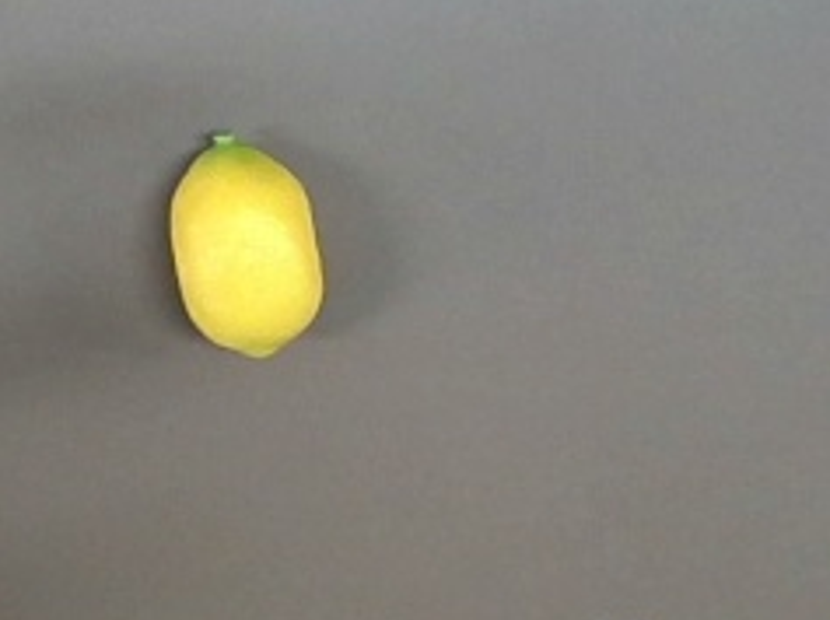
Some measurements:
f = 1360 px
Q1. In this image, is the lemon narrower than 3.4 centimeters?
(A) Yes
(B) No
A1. B

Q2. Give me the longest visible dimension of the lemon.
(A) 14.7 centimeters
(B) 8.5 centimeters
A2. B

